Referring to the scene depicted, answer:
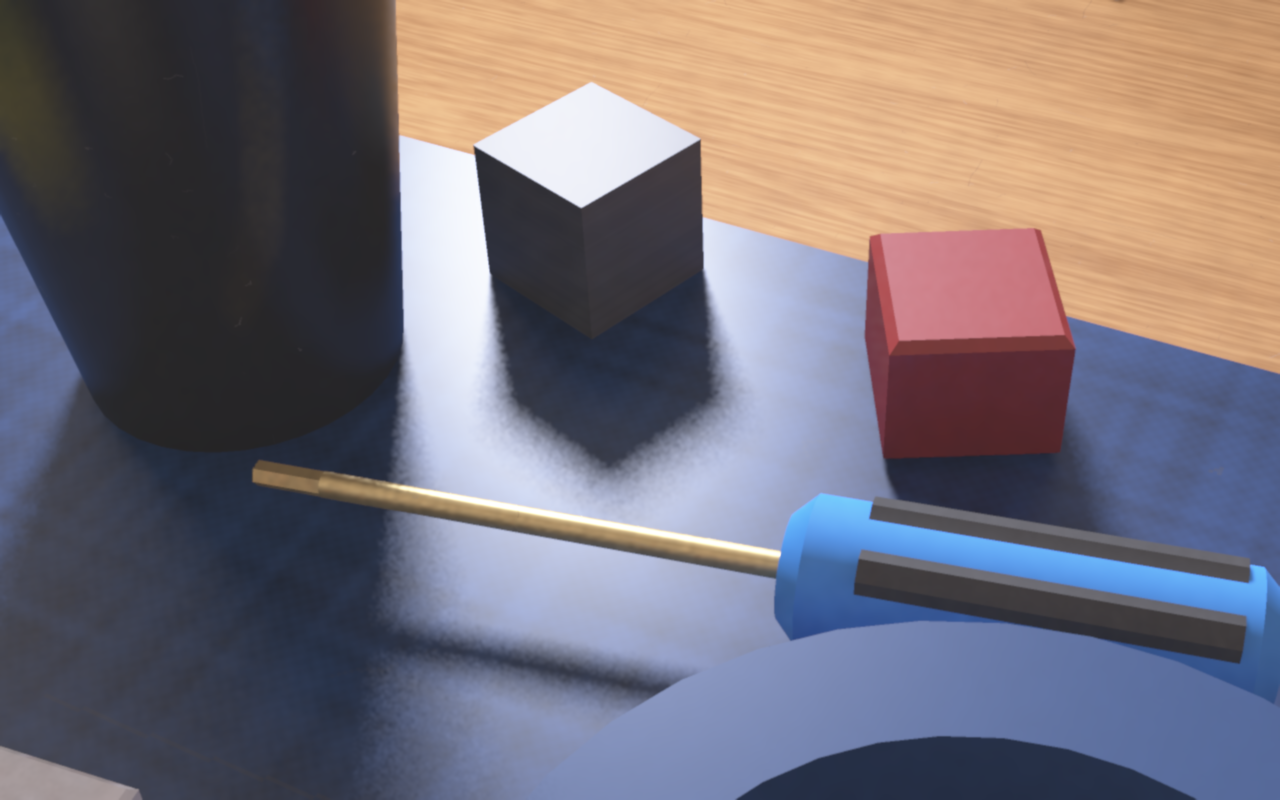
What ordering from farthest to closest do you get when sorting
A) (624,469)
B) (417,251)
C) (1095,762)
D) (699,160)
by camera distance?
(417,251) > (699,160) > (624,469) > (1095,762)

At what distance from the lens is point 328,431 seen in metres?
0.263

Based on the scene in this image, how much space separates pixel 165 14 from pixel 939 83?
138.8 cm

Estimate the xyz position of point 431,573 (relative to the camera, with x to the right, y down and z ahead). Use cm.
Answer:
(-2.8, 2.4, 24.0)

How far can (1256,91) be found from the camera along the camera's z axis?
1.505 metres

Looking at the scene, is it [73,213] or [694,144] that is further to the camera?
[694,144]

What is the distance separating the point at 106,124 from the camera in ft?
0.707

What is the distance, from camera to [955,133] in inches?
58.16

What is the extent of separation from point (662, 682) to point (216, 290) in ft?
0.261

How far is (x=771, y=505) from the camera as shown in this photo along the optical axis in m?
0.247

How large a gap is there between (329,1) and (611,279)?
2.80 inches

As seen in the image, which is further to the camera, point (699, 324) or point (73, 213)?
point (699, 324)

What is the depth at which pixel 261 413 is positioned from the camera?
256 mm

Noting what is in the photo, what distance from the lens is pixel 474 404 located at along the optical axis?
0.874ft

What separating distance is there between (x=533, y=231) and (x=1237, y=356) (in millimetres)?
1067

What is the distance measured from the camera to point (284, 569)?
242mm

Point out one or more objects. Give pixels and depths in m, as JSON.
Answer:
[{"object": "block", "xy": [966, 344], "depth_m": 0.239}]

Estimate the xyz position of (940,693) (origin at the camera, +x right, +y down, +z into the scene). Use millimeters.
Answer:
(32, 32, 191)
